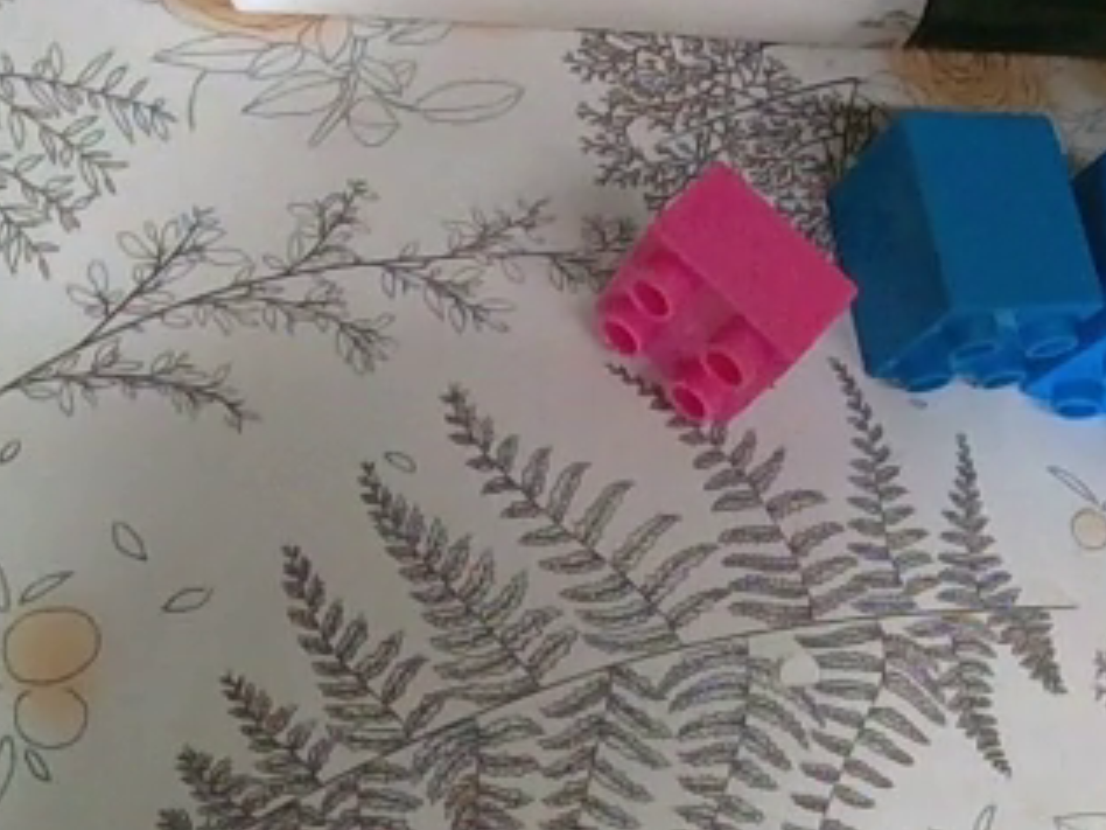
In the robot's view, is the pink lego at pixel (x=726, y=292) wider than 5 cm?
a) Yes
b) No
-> b
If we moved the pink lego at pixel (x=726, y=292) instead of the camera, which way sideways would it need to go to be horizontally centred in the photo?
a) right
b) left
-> b
